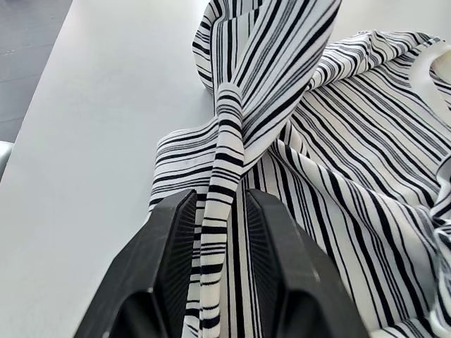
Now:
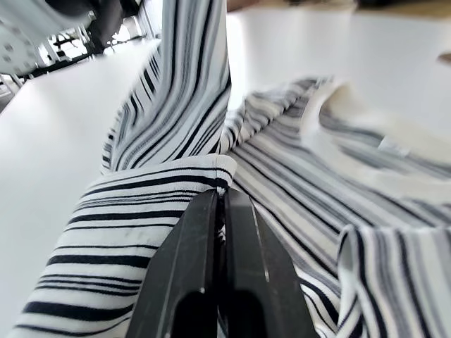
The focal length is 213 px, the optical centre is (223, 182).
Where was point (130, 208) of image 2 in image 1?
moved
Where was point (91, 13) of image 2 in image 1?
out of view
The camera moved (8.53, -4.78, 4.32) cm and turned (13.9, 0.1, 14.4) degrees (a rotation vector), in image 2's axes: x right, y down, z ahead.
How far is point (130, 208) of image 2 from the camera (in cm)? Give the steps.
Match in image 1: it moved, so can't triangulate
Depth by eye ≈ 10.0 cm
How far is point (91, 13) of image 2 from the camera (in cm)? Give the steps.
Match in image 1: out of view, so can't triangulate
Depth by eye ≈ 15.7 cm
